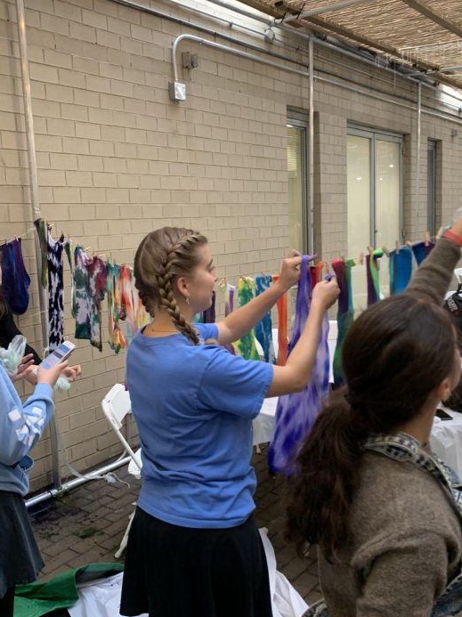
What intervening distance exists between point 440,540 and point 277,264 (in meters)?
5.00

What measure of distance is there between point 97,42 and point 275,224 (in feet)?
8.29

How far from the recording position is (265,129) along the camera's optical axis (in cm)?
549

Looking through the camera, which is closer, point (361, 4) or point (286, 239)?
point (361, 4)

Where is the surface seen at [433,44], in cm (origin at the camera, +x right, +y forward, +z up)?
(227, 587, 298)

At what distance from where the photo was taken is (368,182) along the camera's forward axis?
7527 millimetres

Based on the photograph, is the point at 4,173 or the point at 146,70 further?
the point at 146,70

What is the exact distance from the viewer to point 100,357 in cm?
437

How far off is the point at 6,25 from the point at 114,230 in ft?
5.03

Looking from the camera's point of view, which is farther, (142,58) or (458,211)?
(142,58)

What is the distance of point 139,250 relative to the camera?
1.60 meters

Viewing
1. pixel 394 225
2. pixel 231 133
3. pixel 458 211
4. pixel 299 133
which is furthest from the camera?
pixel 394 225

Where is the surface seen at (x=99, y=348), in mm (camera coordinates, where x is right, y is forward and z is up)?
(-885, 3682, -267)

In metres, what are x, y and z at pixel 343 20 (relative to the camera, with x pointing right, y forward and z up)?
(1.09, 5.09, 2.79)

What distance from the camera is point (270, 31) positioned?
17.5 ft

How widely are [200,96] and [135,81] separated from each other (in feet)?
2.33

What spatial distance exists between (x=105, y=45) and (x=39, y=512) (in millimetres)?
3415

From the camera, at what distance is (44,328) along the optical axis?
3888 mm

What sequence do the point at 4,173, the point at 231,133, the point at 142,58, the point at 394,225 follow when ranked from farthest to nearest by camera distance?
1. the point at 394,225
2. the point at 231,133
3. the point at 142,58
4. the point at 4,173

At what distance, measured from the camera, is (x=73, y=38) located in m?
3.84

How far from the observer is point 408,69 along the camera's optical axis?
23.9ft

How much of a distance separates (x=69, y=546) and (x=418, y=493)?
3.04 metres

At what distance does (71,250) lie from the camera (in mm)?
3800
